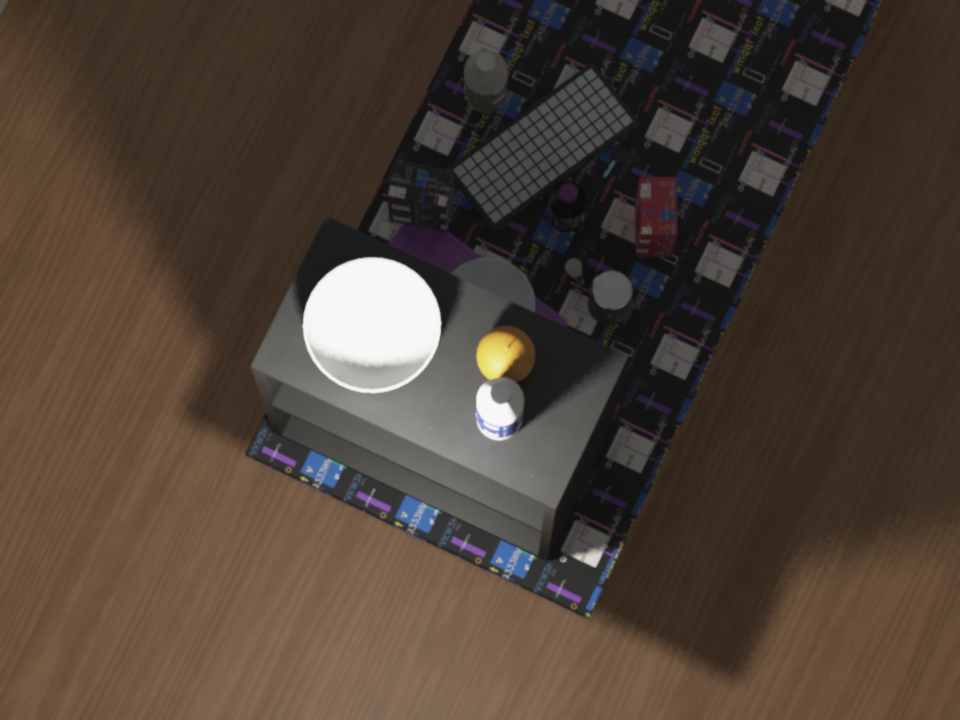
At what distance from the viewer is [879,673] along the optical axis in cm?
625.3

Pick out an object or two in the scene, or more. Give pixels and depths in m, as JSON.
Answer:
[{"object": "bottle", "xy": [500, 408], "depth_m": 4.789}, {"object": "key", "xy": [616, 157], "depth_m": 5.617}]

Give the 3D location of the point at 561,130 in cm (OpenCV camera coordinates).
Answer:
(13.2, -37.3, 561.1)

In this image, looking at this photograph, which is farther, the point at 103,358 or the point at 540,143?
the point at 103,358

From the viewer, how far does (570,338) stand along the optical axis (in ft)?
16.340

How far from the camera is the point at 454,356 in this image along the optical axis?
4.975 meters

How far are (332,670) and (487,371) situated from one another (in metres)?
1.470

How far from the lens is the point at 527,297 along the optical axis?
18.200 feet

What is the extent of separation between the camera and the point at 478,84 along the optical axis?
18.042 ft

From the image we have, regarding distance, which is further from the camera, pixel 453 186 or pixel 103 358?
pixel 103 358

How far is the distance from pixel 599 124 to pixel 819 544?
107.9 centimetres

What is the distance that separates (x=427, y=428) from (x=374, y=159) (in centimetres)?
155.3

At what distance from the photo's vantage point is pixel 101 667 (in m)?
6.251

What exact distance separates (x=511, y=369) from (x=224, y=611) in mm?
1526

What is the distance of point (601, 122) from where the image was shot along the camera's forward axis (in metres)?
5.614

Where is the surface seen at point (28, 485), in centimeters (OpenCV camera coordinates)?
(-82.5, 22.9, 631.3)

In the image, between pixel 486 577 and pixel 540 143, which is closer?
pixel 540 143

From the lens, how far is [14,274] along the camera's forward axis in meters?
6.387
